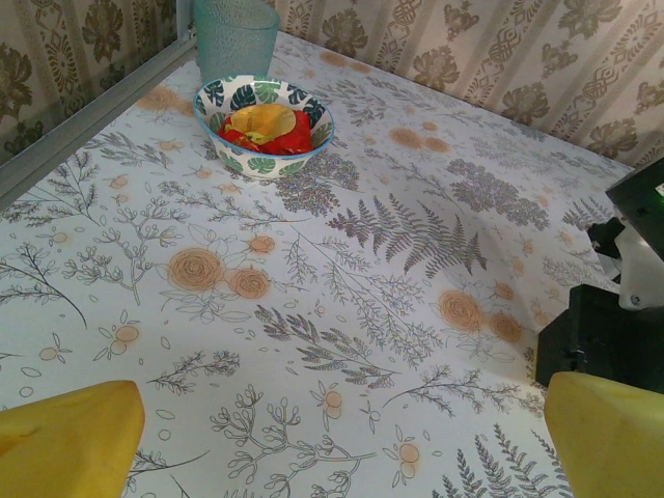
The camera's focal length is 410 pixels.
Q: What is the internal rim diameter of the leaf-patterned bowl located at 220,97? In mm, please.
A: 114
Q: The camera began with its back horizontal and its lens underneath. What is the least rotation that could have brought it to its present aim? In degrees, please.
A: 42
